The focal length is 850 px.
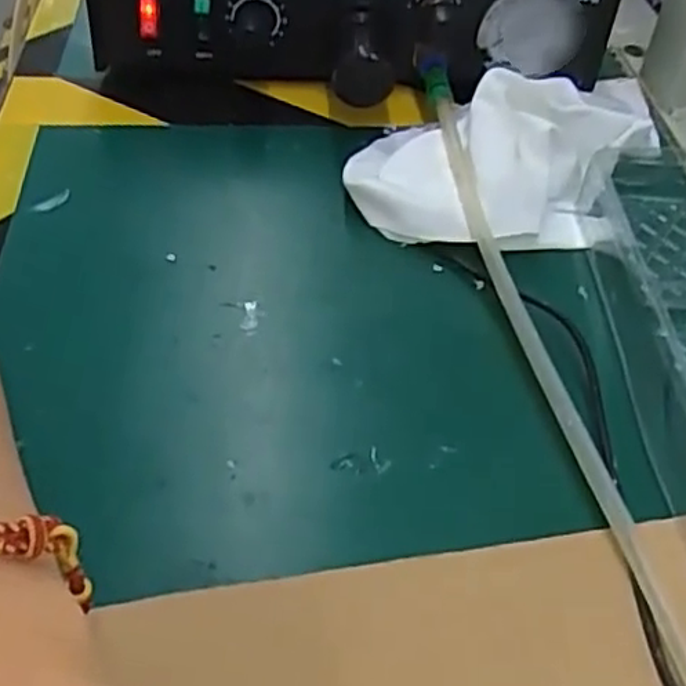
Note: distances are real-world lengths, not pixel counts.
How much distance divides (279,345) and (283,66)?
0.540 feet

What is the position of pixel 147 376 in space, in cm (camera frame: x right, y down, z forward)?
(-6.4, 1.1, 28.0)

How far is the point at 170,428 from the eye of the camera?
267mm

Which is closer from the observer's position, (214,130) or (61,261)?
(61,261)

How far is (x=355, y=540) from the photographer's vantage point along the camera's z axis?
24.3 centimetres

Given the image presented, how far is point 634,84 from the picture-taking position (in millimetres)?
416

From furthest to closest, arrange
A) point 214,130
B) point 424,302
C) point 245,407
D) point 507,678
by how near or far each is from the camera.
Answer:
point 214,130 > point 424,302 > point 245,407 > point 507,678

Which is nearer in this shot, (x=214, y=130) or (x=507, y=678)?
(x=507, y=678)

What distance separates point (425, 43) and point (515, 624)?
0.250 m

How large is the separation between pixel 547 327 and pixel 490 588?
91 mm

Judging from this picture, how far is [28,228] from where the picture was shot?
0.322 meters

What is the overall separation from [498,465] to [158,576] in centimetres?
10.4

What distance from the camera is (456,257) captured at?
0.324 metres

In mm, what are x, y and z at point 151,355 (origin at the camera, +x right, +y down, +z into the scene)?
(-64, 4, 287)

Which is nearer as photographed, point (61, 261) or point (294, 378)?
point (294, 378)

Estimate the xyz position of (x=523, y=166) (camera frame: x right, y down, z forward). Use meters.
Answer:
(0.070, -0.069, 0.327)

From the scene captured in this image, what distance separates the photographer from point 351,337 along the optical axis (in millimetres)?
295

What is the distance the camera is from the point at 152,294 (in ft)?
0.999

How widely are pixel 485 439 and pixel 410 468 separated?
0.026 metres

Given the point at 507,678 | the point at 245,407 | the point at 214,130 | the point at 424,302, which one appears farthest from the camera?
the point at 214,130

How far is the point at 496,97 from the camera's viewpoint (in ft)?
1.108

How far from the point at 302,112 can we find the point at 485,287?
5.20 inches

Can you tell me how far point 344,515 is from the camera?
0.823ft
